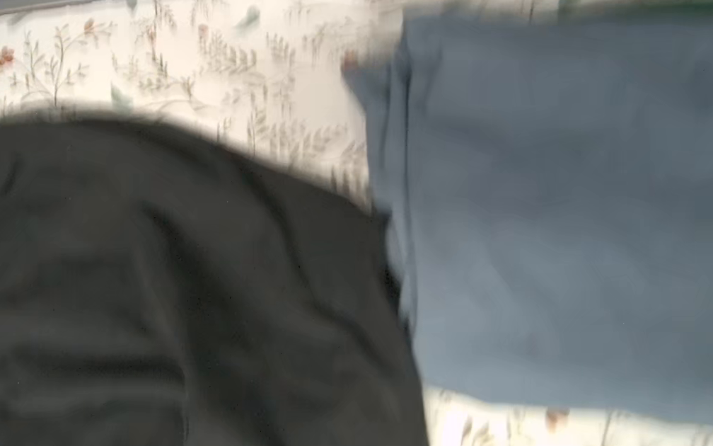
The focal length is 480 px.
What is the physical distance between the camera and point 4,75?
35.9 centimetres

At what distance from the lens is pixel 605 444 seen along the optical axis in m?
0.303

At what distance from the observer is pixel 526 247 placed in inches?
10.65

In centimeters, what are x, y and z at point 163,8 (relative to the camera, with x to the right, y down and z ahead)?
(-16.5, -17.1, 38.1)

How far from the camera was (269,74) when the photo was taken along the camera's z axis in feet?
1.201

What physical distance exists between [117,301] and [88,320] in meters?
0.025

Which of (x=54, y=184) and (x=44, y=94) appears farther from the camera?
(x=44, y=94)

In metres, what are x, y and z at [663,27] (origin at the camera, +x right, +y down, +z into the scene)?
(0.165, -0.102, 0.305)

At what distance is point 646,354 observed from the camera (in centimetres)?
26.1

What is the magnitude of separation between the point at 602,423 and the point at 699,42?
0.670 ft

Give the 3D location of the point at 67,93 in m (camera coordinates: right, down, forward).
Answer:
(-0.239, -0.101, 0.356)

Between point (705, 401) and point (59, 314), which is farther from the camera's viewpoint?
point (59, 314)

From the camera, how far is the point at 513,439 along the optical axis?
301 millimetres

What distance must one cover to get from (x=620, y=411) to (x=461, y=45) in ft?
0.631

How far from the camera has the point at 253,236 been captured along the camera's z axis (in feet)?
1.019

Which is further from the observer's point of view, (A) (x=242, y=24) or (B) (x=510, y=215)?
(A) (x=242, y=24)

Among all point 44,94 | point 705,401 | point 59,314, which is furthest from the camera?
point 44,94

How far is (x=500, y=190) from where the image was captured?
0.913 ft

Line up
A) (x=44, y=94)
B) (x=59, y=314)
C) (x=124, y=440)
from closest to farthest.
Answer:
(x=124, y=440) < (x=59, y=314) < (x=44, y=94)

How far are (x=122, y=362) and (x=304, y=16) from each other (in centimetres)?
28.1

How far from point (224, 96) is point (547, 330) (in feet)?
0.859

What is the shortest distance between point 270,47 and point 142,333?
0.742 ft

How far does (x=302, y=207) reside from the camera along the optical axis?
1.047 feet
